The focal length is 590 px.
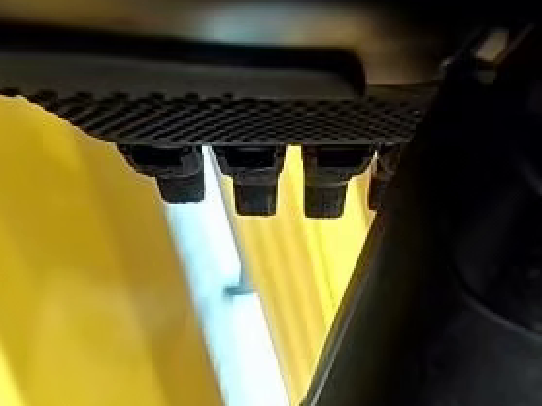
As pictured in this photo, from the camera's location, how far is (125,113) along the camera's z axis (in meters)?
0.09

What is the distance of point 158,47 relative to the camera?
6.7cm

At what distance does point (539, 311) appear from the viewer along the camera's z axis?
0.06 metres

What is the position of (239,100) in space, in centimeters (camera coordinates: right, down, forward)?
(-0.4, -1.3, 7.7)

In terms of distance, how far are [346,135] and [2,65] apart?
4.4 centimetres

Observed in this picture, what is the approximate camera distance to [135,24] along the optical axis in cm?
6.3

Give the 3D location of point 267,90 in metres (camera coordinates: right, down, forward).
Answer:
(0.000, -0.013, 0.071)

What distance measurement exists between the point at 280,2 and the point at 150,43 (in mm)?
16

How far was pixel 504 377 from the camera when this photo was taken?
6.3 cm

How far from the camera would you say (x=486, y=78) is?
6.1cm

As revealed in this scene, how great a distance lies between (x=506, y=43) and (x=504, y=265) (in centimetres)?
2.3

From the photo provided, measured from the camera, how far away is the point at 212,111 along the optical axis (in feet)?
0.27

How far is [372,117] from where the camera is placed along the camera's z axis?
78mm

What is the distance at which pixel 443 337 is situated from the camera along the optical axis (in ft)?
0.21

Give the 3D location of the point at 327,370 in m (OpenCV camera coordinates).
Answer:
(0.008, 0.024, 0.080)

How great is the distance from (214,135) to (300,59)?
1.04 inches
